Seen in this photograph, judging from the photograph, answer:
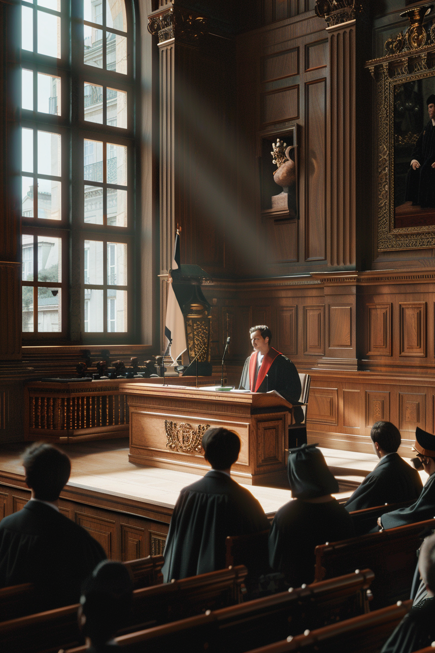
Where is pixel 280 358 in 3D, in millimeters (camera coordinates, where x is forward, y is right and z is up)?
(6027, 559, -283)

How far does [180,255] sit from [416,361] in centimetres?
326

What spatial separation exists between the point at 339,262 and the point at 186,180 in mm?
2429

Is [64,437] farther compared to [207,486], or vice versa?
[64,437]

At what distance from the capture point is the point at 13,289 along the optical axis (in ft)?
24.7

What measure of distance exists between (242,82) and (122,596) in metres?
8.84

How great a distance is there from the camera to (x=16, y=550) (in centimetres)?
241

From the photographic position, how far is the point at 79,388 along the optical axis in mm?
7555

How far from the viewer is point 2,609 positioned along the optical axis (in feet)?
7.47

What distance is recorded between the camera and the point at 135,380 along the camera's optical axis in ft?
26.1

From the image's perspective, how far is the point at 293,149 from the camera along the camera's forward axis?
857cm

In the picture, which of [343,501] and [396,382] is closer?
[343,501]

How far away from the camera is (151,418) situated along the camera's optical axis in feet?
20.9

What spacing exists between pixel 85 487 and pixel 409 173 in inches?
190

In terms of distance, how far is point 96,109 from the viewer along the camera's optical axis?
8.91 m

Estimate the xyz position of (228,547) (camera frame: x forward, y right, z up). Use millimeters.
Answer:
(2920, 47, -950)

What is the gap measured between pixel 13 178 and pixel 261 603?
6509 millimetres

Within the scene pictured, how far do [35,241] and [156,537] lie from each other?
472 centimetres

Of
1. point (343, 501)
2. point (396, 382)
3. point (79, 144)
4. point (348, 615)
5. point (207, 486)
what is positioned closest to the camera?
point (348, 615)

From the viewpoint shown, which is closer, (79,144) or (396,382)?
(396,382)

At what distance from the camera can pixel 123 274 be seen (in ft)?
30.2

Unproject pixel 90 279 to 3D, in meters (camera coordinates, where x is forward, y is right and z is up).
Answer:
(8.80, -1.65, 0.61)

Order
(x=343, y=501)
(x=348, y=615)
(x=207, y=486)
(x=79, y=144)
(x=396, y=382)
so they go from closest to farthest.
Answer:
(x=348, y=615) < (x=207, y=486) < (x=343, y=501) < (x=396, y=382) < (x=79, y=144)
